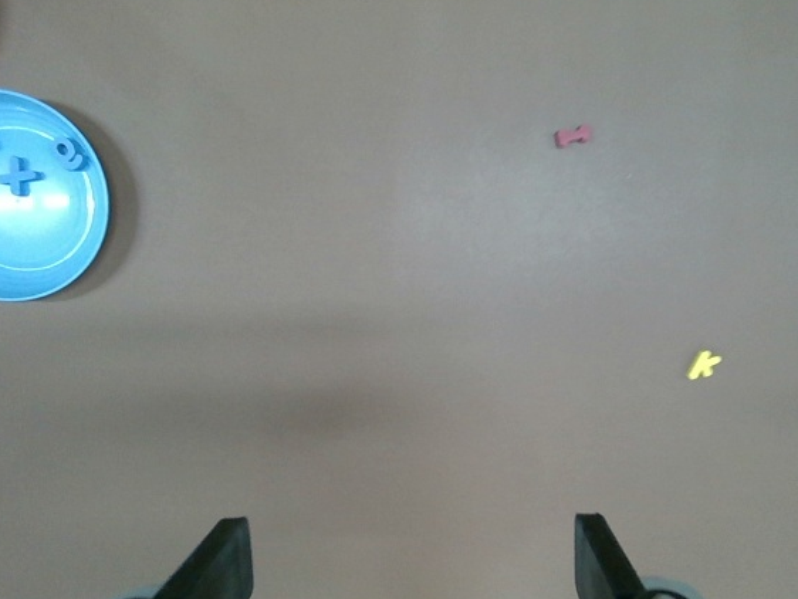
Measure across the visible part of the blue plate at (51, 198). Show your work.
Actual size ≈ 17.4 cm
Edge pixels: (50, 107), (50, 293)
Size in the image = 293 - 107 = 186 px
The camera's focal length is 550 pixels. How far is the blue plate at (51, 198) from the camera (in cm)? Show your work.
Distance = focal length × actual size / size in the image = 550 × 17.4 / 186 = 51.5 cm
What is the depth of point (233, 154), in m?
0.543
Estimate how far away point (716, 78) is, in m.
0.544
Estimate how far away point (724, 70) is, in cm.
54.3
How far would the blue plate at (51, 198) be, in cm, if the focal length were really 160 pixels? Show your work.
Distance = focal length × actual size / size in the image = 160 × 17.4 / 186 = 15.0 cm
